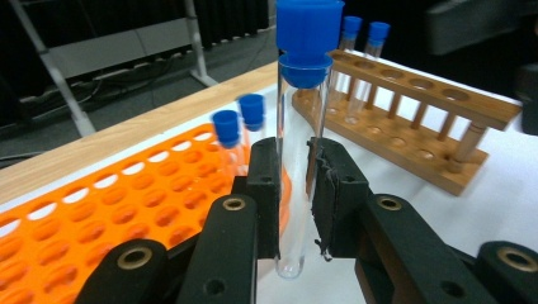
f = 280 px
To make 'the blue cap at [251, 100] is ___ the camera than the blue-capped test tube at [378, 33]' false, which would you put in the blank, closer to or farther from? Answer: Farther from
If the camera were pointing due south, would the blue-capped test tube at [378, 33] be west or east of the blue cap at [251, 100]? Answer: West
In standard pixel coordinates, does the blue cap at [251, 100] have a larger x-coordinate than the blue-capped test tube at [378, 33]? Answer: No
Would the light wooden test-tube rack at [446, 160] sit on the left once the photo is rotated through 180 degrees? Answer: Yes
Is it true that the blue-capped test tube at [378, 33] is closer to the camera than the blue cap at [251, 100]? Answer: No
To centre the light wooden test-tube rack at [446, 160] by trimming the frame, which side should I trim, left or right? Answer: Left
